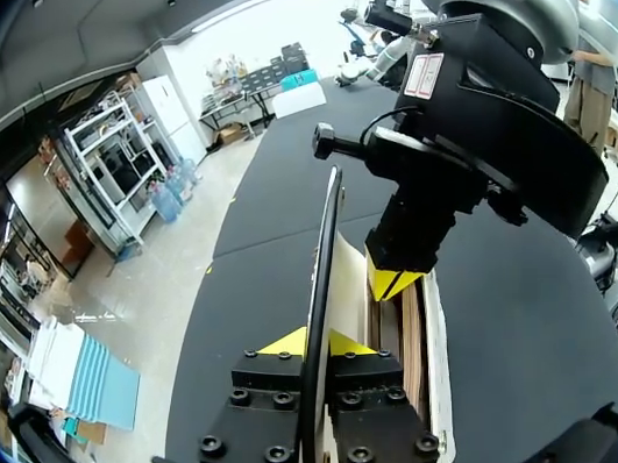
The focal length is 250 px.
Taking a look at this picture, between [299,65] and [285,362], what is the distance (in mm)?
5343

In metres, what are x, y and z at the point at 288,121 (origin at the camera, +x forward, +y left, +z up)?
(1.227, 0.114, 0.590)

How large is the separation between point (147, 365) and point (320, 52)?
5628 mm

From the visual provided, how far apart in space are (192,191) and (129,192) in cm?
100.3

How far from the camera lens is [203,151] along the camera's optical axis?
464.9 centimetres

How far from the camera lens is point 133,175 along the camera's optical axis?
2999 mm

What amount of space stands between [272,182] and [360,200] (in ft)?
1.010

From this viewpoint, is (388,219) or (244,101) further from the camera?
(244,101)

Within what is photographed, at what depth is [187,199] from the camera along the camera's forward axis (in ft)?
10.580

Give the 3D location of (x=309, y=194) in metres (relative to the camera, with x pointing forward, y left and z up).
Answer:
(0.587, 0.000, 0.088)

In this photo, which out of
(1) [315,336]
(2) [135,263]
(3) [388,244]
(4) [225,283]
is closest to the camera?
(1) [315,336]

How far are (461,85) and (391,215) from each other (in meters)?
0.089

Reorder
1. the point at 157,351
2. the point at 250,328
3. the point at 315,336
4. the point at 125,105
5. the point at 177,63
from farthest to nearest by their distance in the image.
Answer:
the point at 177,63 → the point at 125,105 → the point at 157,351 → the point at 250,328 → the point at 315,336

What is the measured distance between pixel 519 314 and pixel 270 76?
5363 millimetres

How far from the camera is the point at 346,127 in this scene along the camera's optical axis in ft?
2.854

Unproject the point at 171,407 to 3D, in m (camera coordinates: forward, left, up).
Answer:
(0.278, 0.229, -0.283)

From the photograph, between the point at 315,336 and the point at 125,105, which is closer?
the point at 315,336

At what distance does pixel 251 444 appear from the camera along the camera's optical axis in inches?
1.77

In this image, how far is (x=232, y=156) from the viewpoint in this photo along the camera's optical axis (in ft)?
13.269

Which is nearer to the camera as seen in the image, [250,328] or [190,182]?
[250,328]

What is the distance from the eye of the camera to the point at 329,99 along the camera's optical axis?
1350 mm

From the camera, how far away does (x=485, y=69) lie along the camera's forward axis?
0.194 ft

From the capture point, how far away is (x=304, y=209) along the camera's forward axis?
547mm
